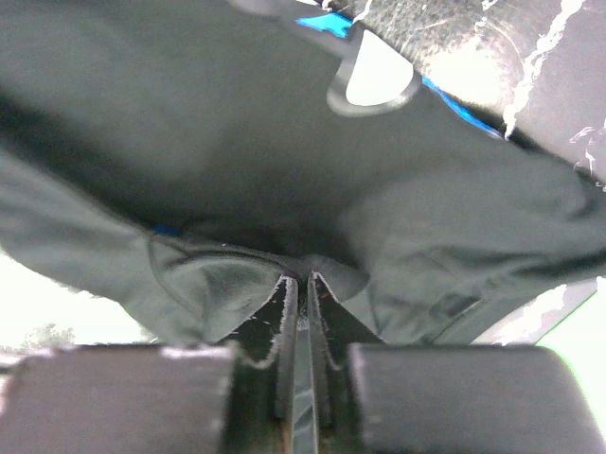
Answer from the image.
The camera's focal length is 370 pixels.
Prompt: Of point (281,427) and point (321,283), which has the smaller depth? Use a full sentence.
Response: Of point (281,427) and point (321,283), nearest the camera position is point (281,427).

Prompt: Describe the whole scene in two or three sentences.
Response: A dark grey or black piece of fabric, which looks like a garment, is spread over a dark surface with white marble-like veins. It has white and blue details near the top, and some folds in the lower half. The dark jaws of a gripper reach in from the bottom edge, and a bright green area shows at the lower right.

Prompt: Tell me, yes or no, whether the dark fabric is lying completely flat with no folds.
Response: No, it has folds.

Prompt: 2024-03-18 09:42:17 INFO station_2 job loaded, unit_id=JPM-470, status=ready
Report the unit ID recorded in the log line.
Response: The unit ID in the log line is JPM-470.

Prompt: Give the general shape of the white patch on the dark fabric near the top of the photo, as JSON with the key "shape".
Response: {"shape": "roughly triangular with rounded corners"}

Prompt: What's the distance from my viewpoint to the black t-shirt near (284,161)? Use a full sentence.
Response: The distance from the camera to the black t-shirt near (284,161) is 8.3 inches.

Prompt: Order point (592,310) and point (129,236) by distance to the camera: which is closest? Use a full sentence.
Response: Of point (592,310) and point (129,236), the one in front from the camera's view is point (129,236).

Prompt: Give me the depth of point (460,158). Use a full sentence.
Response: The distance between the lens and point (460,158) is 7.4 inches.

